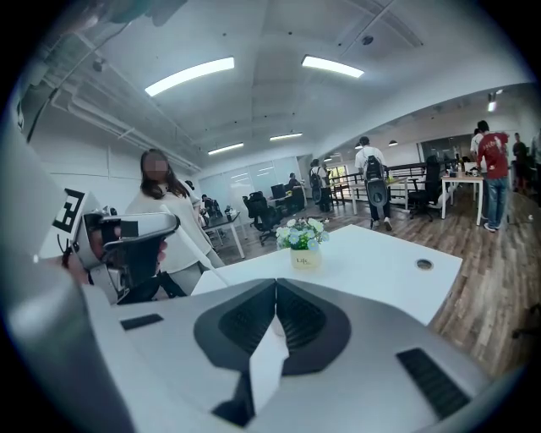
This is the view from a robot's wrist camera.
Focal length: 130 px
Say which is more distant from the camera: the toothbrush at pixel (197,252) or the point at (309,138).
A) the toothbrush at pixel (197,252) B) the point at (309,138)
B

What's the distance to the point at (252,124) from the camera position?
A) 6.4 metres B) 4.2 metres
B

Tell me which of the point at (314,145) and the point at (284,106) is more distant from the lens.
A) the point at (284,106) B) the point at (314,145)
B

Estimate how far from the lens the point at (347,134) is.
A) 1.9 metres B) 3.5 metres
B

